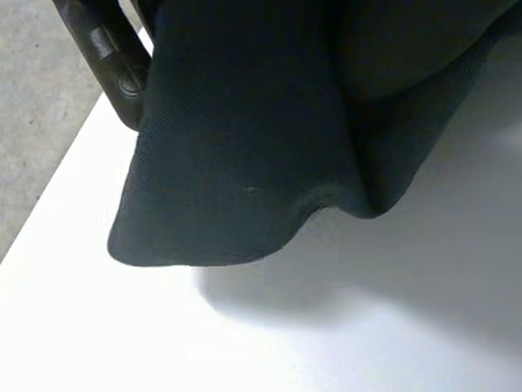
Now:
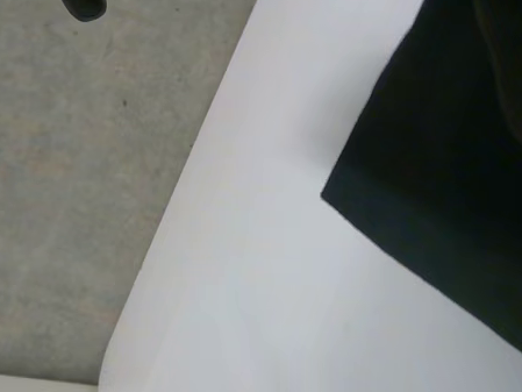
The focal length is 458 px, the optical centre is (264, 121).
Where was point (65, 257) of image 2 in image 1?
out of view
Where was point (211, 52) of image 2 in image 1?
[72, 96]
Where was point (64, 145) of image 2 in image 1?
out of view
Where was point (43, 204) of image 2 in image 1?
out of view
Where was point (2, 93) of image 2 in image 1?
out of view
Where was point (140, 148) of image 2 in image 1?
out of view
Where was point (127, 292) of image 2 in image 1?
out of view
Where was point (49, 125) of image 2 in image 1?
out of view
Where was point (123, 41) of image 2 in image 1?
out of view
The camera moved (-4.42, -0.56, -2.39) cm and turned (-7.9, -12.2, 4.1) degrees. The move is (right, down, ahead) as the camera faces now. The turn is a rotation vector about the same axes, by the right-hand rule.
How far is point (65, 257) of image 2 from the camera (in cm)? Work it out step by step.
In image 1: out of view, so can't triangulate
Depth by eye ≈ 56.4 cm
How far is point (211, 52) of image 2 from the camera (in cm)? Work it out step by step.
In image 1: (72, 96)
Lens distortion: small
Without the rotation = (72, 96) rotated by (7.9, 12.2, -4.1) degrees = (173, 45)
Disparity in x = 173 - 211 = -38 px
Pixels from centre = 173 - 264 = -91 px
Depth = (focal length · move right - pixels from centre · move ahead) / disparity = (458 · (-4.42) - (-91) · (-2.39)) / (-38) = (-2024.36 - 217.49) / (-38) = -2241.85 / (-38) = 59.0 cm
